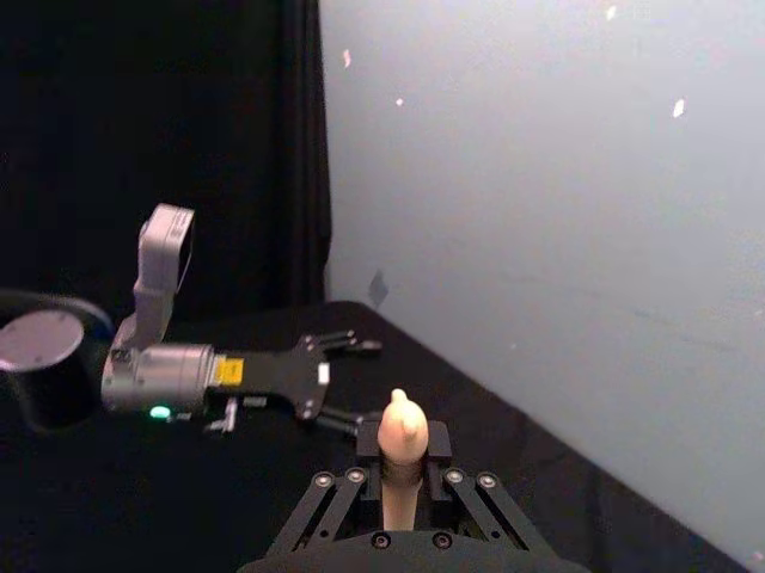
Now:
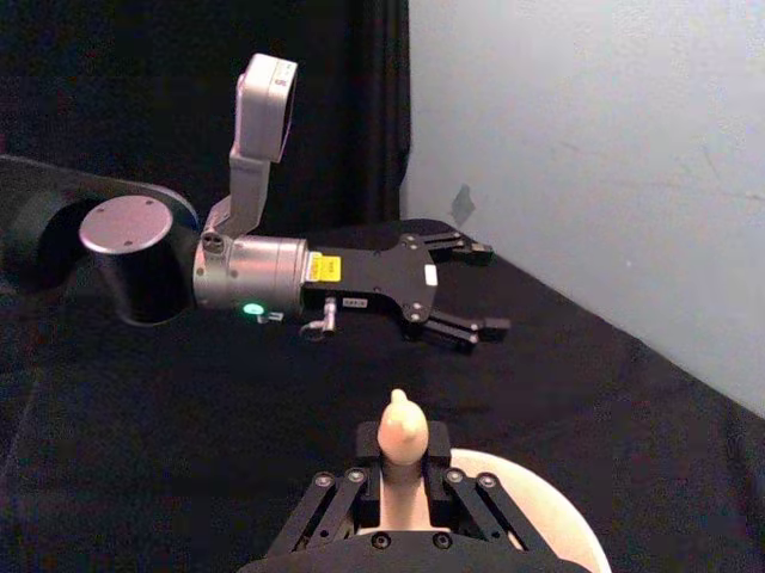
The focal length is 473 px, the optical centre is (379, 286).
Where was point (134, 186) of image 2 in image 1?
[49, 300]
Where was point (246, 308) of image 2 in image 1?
[153, 412]
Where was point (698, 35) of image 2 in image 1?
[543, 165]
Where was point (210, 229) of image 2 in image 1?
[119, 343]
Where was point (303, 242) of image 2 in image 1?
[207, 349]
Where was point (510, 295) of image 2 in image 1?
[417, 375]
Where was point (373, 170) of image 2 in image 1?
[297, 254]
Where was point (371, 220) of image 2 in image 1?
[296, 300]
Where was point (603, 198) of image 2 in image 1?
[488, 289]
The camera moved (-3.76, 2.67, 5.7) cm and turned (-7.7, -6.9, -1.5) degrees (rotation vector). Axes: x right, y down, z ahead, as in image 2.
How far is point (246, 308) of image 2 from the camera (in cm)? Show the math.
Match in image 1: (153, 412)
Lens distortion: small
Without the rotation = (153, 412) rotated by (7.7, 6.9, 1.5) degrees = (222, 337)
Parallax in y = 337 - 308 = 29 px
Pixels from centre = 337 - 286 = 51 px
Depth = (focal length * move down - pixels from centre * move ahead) / parallax = (473 * 2.67 - 51 * 5.7) / 29 = (1262.91 - 290.7) / 29 = 972.21 / 29 = 33.5 cm
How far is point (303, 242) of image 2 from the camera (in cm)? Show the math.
Match in image 1: (207, 349)
Lens distortion: small
Without the rotation = (207, 349) rotated by (7.7, 6.9, 1.5) degrees = (270, 280)
Parallax in y = 280 - 242 = 38 px
Pixels from centre = 280 - 286 = -6 px
Depth = (focal length * move down - pixels from centre * move ahead) / parallax = (473 * 2.67 - (-6) * 5.7) / 38 = (1262.91 - (-34.2)) / 38 = 1297.11 / 38 = 34.1 cm
